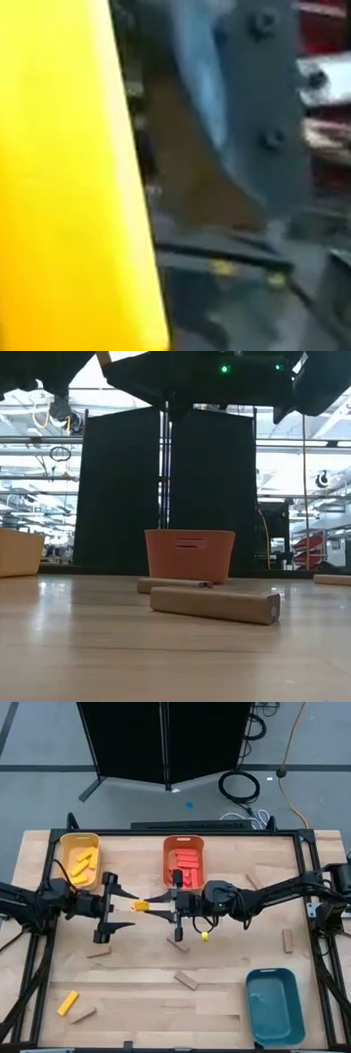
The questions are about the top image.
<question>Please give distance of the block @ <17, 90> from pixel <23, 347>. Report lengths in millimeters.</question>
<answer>33</answer>
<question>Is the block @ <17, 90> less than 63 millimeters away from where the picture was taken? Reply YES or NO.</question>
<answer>NO</answer>
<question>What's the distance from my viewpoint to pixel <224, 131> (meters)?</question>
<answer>0.162</answer>
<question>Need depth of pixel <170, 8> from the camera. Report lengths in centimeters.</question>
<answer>15.3</answer>
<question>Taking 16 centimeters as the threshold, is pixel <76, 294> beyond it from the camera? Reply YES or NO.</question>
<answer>NO</answer>
